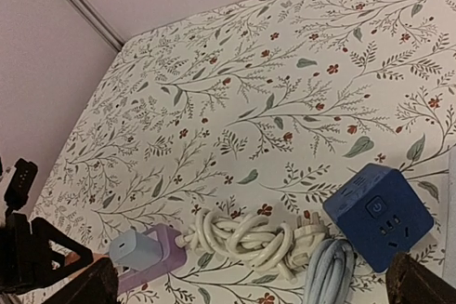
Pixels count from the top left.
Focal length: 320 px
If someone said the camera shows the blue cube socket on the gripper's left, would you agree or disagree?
disagree

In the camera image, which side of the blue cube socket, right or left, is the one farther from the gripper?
right

